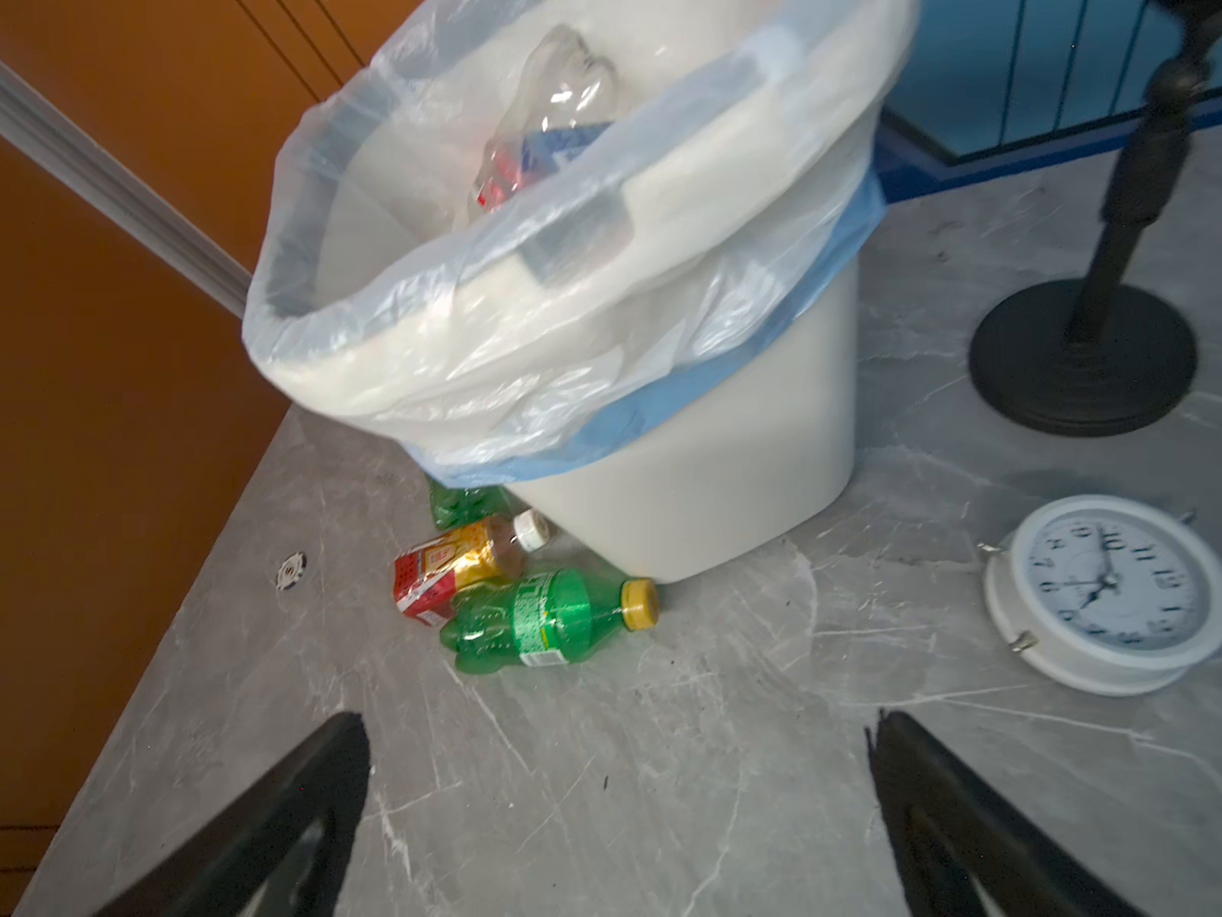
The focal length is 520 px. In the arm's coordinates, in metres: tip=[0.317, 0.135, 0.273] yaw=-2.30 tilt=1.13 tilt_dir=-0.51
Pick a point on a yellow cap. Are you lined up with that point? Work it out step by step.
Yellow cap: pixel (638, 594)
Where the gripper would land if lowered vertically: (805, 803)
Error right in the image ~ -0.079 m
Error up in the image ~ 0.109 m
Image right, in the arm's axes = (cos(yaw), sin(yaw)) = (cos(-2.30), sin(-2.30)) = (-0.666, -0.746)
Image up, in the arm's axes = (-sin(yaw), cos(yaw)) = (0.746, -0.666)
Move = error right * image right + error up * image up = -0.079 * (-0.666, -0.746) + 0.109 * (0.746, -0.666) = (0.134, -0.014) m
Goal = tip + move = (0.317, 0.135) + (0.134, -0.014) = (0.451, 0.121) m
Length of the move = sqrt(0.134**2 + (-0.014)**2) = 0.135 m
Lined up (within 0.02 m)? 0.135 >= 0.02, so no
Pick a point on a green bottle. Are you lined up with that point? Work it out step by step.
Green bottle: pixel (546, 619)
Where the gripper would land if lowered vertically: (805, 803)
Error right in the image ~ -0.139 m
Error up in the image ~ 0.097 m
Image right, in the arm's axes = (cos(yaw), sin(yaw)) = (cos(-2.30), sin(-2.30)) = (-0.666, -0.746)
Image up, in the arm's axes = (-sin(yaw), cos(yaw)) = (0.746, -0.666)
Move = error right * image right + error up * image up = -0.139 * (-0.666, -0.746) + 0.097 * (0.746, -0.666) = (0.165, 0.039) m
Goal = tip + move = (0.317, 0.135) + (0.165, 0.039) = (0.482, 0.174) m
Length of the move = sqrt(0.165**2 + 0.039**2) = 0.170 m
Lined up (within 0.02 m)? 0.170 >= 0.02, so no
